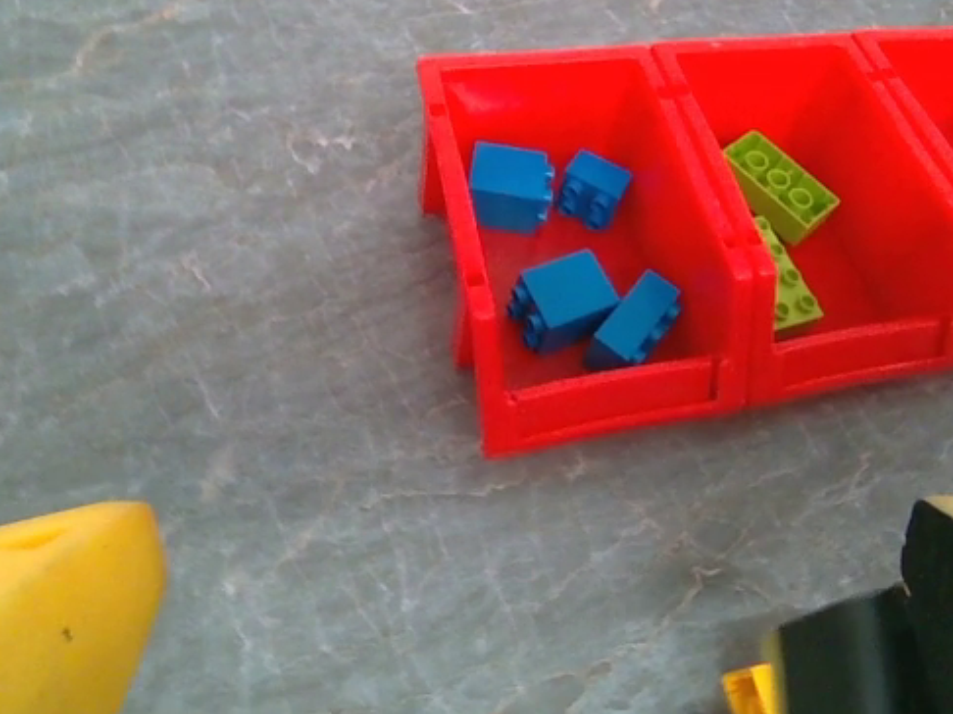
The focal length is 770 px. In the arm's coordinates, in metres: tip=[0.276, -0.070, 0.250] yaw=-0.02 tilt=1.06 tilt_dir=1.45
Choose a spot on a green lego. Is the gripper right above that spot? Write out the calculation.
Green lego: at (779, 189)
Going straight down, the gripper lands at: (412, 702)
Offset right in the picture ≈ 0.181 m
Offset up in the picture ≈ 0.245 m
Picture right, in the arm's axes = (cos(yaw), sin(yaw)) = (cos(-0.02), sin(-0.02)) = (1.000, -0.020)
Picture up, in the arm's axes = (-sin(yaw), cos(yaw)) = (0.020, 1.000)
Move = offset right × picture right + offset up × picture up = 0.181 × (1.000, -0.020) + 0.245 × (0.020, 1.000) = (0.186, 0.241) m
New position = tip + move = (0.276, -0.070) + (0.186, 0.241) = (0.462, 0.171) m
Distance to move = √(0.186² + 0.241²) = 0.304 m
Lined up (within 0.02 m)? 0.304 ≥ 0.02, so no
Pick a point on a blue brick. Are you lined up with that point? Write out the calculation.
Blue brick: at (595, 183)
Going straight down, the gripper lands at: (412, 702)
Offset right in the picture ≈ 0.074 m
Offset up in the picture ≈ 0.230 m
Picture right, in the arm's axes = (cos(yaw), sin(yaw)) = (cos(-0.02), sin(-0.02)) = (1.000, -0.020)
Picture up, in the arm's axes = (-sin(yaw), cos(yaw)) = (0.020, 1.000)
Move = offset right × picture right + offset up × picture up = 0.074 × (1.000, -0.020) + 0.230 × (0.020, 1.000) = (0.079, 0.229) m
New position = tip + move = (0.276, -0.070) + (0.079, 0.229) = (0.355, 0.159) m
Distance to move = √(0.079² + 0.229²) = 0.242 m
Lined up (within 0.02 m)? 0.242 ≥ 0.02, so no
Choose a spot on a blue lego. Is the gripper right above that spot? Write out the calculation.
Blue lego: at (565, 297)
Going straight down, the gripper lands at: (412, 702)
Offset right in the picture ≈ 0.057 m
Offset up in the picture ≈ 0.161 m
Picture right, in the arm's axes = (cos(yaw), sin(yaw)) = (cos(-0.02), sin(-0.02)) = (1.000, -0.020)
Picture up, in the arm's axes = (-sin(yaw), cos(yaw)) = (0.020, 1.000)
Move = offset right × picture right + offset up × picture up = 0.057 × (1.000, -0.020) + 0.161 × (0.020, 1.000) = (0.060, 0.160) m
New position = tip + move = (0.276, -0.070) + (0.060, 0.160) = (0.336, 0.090) m
Distance to move = √(0.060² + 0.160²) = 0.171 m
Lined up (within 0.02 m)? 0.171 ≥ 0.02, so no
